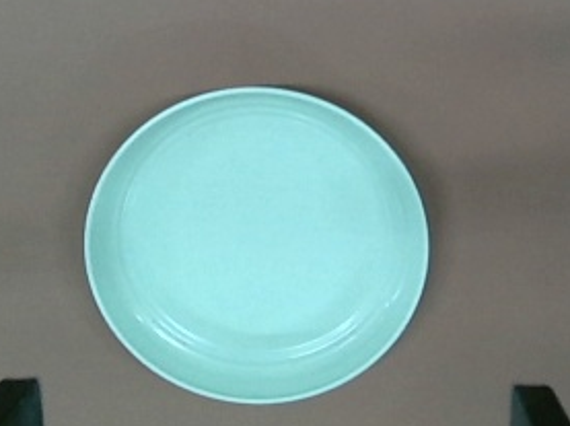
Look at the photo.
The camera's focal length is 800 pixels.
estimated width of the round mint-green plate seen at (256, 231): 7.7 in
